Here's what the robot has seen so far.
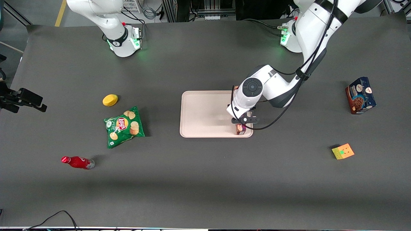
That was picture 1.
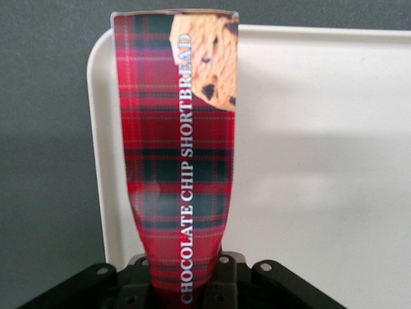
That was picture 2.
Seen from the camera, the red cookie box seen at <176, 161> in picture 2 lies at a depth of 0.093 metres.
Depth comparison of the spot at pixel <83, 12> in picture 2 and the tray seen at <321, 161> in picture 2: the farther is the tray seen at <321, 161> in picture 2.
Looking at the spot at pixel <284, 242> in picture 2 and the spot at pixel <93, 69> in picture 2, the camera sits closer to the spot at pixel <93, 69> in picture 2.
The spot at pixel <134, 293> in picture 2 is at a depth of 0.088 metres.
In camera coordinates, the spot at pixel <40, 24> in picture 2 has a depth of 0.160 metres.
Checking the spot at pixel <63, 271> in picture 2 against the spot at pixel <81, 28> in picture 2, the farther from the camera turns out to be the spot at pixel <63, 271> in picture 2.
